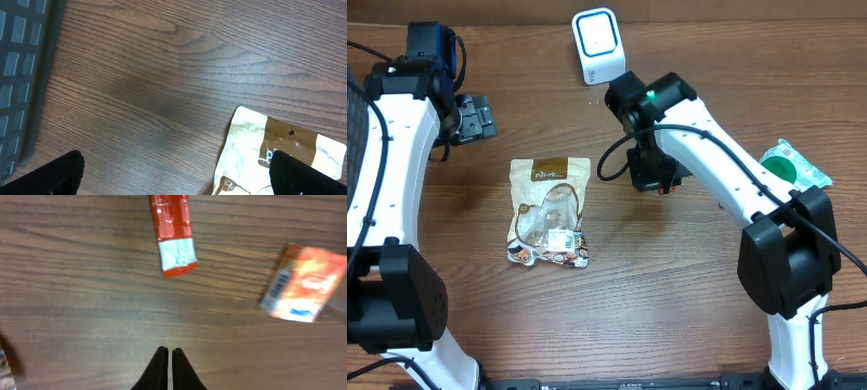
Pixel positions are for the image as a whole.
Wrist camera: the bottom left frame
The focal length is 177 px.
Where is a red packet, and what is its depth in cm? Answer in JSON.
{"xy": [173, 232], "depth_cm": 14.8}
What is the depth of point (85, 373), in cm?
21.0
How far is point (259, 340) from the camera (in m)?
0.229
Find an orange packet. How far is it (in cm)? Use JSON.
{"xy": [303, 283], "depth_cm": 16.7}
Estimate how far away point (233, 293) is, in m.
0.191
